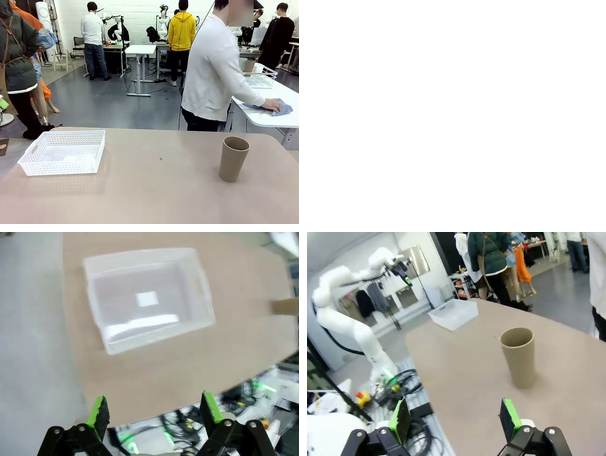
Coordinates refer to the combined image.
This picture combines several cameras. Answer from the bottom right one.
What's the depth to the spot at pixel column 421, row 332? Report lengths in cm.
104.6 cm.

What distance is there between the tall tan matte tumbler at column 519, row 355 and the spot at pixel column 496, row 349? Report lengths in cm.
25.9 cm.

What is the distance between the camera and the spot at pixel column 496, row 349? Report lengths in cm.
64.1 cm.

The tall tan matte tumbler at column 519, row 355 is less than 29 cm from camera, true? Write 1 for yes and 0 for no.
0

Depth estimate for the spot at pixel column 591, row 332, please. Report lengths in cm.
155.8 cm.

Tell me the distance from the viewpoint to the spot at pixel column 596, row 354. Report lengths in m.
0.418 m.

